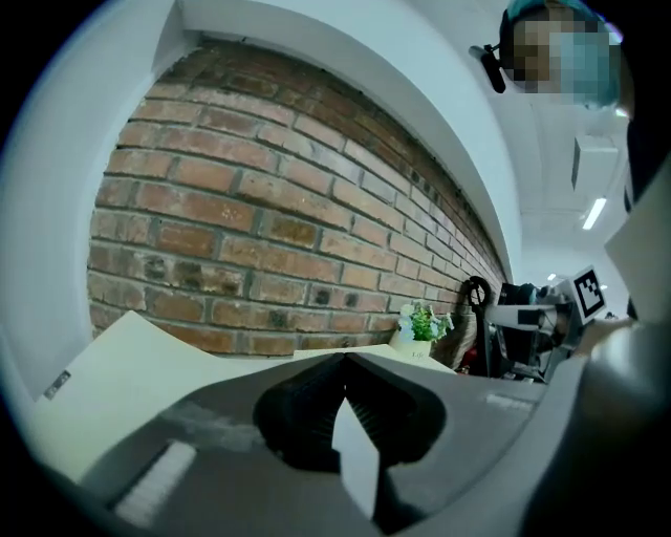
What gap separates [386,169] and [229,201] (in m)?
0.382

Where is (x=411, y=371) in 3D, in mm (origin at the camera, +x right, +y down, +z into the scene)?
(38, 53, 71)

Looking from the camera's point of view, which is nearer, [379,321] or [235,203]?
[235,203]

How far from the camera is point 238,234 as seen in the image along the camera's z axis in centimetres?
24.0

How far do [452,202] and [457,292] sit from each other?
44.0cm

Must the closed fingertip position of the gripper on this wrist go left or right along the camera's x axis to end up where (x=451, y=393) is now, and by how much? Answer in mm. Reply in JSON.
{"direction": "right", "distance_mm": 34}

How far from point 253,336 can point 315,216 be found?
0.873 feet

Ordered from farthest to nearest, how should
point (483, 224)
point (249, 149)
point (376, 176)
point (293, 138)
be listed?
point (483, 224) → point (376, 176) → point (293, 138) → point (249, 149)

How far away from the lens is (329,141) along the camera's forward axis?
29.0 cm

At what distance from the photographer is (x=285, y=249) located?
28.5cm

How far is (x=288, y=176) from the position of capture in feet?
0.873

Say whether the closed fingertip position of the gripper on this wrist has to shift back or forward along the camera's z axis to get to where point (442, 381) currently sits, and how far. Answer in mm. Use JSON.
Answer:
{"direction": "back", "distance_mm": 55}

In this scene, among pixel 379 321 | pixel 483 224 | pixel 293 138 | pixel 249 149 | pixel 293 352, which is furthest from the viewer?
pixel 483 224

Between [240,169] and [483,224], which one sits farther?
[483,224]

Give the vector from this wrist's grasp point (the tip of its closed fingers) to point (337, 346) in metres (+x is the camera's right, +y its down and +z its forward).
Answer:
(-0.014, 0.134, 0.266)

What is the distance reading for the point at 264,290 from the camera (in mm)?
276

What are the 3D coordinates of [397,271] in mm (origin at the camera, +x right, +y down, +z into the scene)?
(169, -3, 443)

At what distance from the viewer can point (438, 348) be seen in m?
0.697

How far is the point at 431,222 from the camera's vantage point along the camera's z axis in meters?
0.502

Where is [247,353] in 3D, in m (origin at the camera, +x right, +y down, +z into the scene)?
(-0.184, 0.165, 0.272)

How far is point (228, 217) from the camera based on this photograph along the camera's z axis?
0.227 m

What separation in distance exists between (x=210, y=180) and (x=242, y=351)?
0.320m

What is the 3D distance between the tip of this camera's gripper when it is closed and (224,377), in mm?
226

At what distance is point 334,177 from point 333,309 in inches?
11.56

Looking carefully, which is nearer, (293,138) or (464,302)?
(293,138)

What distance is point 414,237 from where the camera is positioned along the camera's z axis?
1.519ft

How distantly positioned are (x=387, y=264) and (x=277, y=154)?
361 millimetres
